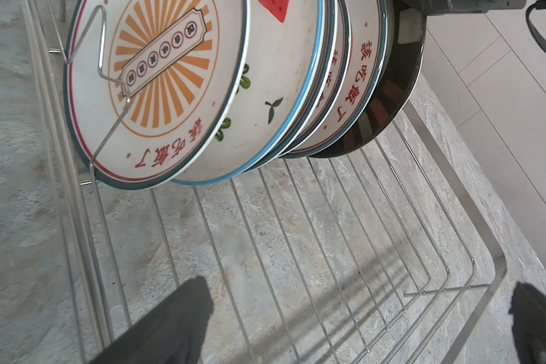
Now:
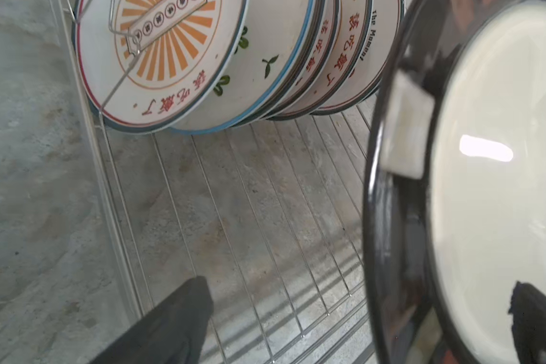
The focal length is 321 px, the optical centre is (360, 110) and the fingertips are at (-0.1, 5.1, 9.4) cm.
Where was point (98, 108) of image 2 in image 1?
[90, 158]
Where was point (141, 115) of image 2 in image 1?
[134, 167]
